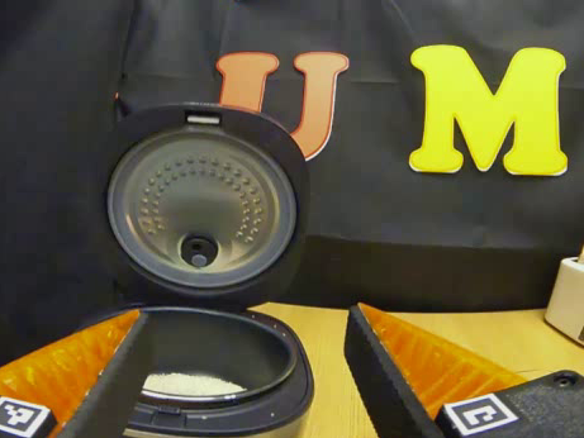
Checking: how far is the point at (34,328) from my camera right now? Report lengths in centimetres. Around 84 centimetres.
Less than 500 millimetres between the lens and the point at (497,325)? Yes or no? No.
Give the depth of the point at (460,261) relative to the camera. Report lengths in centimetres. Roughly 76 centimetres from the viewpoint.
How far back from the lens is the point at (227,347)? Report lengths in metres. Depth: 0.40 metres.
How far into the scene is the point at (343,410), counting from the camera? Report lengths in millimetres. It's 458 millimetres away.
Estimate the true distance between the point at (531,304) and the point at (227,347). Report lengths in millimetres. I get 677 millimetres.
